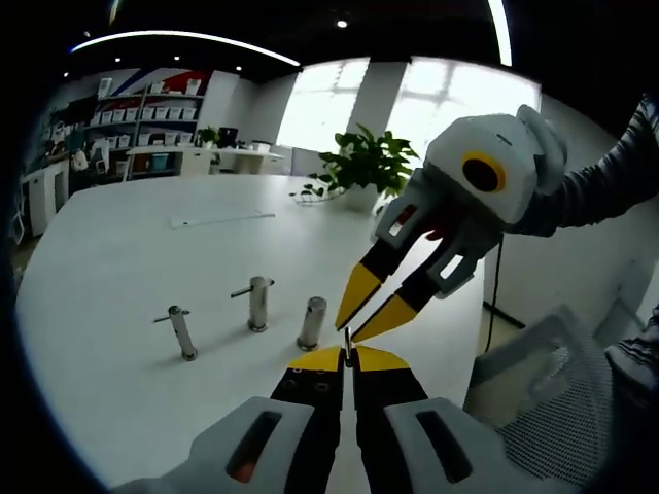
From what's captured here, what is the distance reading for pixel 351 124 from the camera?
8.944 ft

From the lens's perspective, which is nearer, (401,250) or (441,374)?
(401,250)

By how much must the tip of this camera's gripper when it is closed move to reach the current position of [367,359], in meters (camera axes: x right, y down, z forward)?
(0.008, -0.007, -0.021)

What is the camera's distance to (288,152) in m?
3.74

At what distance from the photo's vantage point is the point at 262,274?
33.2 cm

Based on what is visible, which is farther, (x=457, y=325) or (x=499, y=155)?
(x=457, y=325)

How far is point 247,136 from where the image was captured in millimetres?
4605

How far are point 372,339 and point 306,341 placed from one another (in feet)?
0.30

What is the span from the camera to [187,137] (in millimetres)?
3369

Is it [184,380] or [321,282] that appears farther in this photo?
[321,282]

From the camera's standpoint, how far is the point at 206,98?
333.1 cm

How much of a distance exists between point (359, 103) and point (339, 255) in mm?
3001

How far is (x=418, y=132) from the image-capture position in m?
2.29

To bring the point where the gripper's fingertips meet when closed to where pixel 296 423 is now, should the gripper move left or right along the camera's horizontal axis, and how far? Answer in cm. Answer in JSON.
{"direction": "left", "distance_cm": 1.7}

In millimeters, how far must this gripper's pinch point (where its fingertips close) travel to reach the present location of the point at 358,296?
42

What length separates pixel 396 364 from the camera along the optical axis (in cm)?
8.7

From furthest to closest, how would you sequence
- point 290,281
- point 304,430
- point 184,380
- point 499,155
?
point 290,281 > point 184,380 > point 499,155 > point 304,430

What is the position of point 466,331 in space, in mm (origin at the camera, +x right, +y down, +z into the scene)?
(219, 141, 325)

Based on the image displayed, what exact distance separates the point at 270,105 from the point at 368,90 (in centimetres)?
279.6

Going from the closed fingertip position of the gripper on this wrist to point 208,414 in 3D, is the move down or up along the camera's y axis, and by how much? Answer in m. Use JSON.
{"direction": "down", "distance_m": 0.080}

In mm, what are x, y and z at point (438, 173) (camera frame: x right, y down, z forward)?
(63, -52, 128)

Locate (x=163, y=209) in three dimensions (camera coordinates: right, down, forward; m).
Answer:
(-0.483, -0.115, 0.428)

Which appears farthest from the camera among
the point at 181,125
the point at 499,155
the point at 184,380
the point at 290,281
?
the point at 181,125

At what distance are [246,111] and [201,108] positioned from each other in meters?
1.29

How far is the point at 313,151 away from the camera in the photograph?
171.3 centimetres

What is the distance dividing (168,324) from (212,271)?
12.7 cm

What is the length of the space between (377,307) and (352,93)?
11.769 ft
